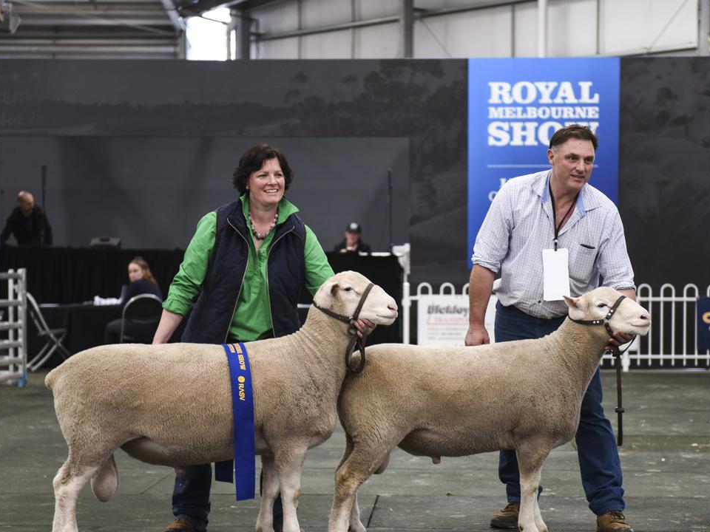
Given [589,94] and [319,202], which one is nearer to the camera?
[589,94]

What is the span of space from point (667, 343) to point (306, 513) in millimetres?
8783

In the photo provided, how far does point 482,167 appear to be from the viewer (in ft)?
42.4

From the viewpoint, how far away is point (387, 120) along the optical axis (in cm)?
1312

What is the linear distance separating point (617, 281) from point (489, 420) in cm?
96

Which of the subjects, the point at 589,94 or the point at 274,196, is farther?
the point at 589,94

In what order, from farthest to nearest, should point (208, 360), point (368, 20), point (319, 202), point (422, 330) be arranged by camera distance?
point (368, 20)
point (319, 202)
point (422, 330)
point (208, 360)

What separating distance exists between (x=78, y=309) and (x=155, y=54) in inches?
575

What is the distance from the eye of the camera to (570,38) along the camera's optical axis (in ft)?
71.4

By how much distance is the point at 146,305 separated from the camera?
10958mm

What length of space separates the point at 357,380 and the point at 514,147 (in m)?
9.14

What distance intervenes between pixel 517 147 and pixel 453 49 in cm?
1110

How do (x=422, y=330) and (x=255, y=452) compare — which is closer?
(x=255, y=452)

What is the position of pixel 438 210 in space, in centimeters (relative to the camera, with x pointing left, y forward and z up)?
(-108, 1310, 72)

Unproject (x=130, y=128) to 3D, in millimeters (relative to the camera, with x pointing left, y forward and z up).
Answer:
(2877, 13174, 1760)

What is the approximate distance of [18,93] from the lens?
43.3ft

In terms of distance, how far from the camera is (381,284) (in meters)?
12.7

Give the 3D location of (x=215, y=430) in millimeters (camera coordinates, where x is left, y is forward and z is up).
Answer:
(527, 3878, -623)

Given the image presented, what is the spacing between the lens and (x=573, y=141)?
4.51 metres

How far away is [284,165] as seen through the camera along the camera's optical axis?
14.5 ft

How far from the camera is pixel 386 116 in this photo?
43.0 ft

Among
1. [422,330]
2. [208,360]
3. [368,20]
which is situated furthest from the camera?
[368,20]

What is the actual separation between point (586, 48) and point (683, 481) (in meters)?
16.9
